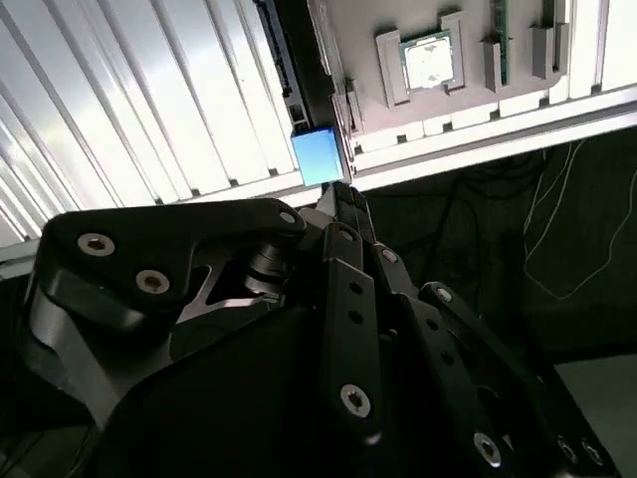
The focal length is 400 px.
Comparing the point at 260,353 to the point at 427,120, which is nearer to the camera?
the point at 260,353

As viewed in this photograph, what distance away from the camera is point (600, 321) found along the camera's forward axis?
156.0 cm

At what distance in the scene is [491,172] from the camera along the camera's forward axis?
1.25 m

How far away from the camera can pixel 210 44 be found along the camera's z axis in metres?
0.31

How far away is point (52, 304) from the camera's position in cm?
7.1

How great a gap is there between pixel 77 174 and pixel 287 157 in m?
0.20

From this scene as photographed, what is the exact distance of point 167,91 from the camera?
33.0 cm

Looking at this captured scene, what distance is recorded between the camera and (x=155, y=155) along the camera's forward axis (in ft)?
1.19

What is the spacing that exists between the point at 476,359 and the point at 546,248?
149.9 cm

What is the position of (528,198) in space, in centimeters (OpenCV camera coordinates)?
(69.6, -12.7, 129.3)

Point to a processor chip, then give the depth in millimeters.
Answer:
[428,60], 293 millimeters

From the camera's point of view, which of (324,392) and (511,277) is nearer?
(324,392)

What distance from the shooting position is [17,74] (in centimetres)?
32.6

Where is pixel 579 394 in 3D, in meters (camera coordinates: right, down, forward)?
(1.070, 0.643, 1.588)

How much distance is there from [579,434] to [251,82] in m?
0.32

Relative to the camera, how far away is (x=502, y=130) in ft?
1.11

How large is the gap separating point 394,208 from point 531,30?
3.401 ft

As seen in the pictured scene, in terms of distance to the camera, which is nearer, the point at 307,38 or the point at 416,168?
the point at 307,38

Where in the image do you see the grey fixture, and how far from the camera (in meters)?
(468, 105), 0.320 meters
